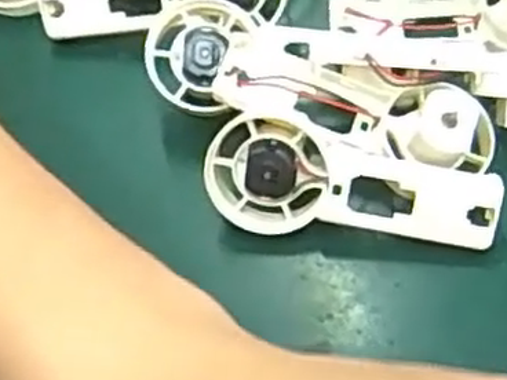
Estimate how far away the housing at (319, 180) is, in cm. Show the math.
Edge pixels: (203, 169), (504, 189)
True size ≈ 9.8 cm
Size in pixels = √((504 − 203)² + (189 − 169)²) = 302 px
Focal length ≈ 930 px
Depth = focal length × true size / size in pixels = 930 × 9.8 / 302 = 30.2 cm
